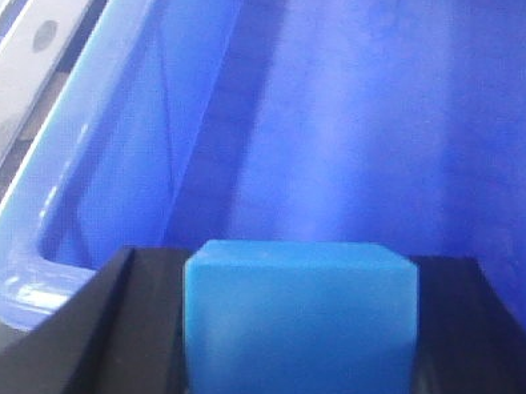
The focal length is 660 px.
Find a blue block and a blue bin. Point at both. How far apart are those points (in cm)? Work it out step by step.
Blue block: pixel (301, 366), depth ≈ 9.1 cm
Blue bin: pixel (456, 120), depth ≈ 47.5 cm
Offset across the image ≈ 13.6 cm
Depth offset = 47.5 - 9.1 = 38.4 cm
Straight-line distance = sqrt(offset across the image^2 + depth offset^2) = sqrt(13.6^2 + 38.4^2) = 40.7 cm
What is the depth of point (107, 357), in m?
0.09
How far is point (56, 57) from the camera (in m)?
0.44
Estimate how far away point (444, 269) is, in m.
0.10
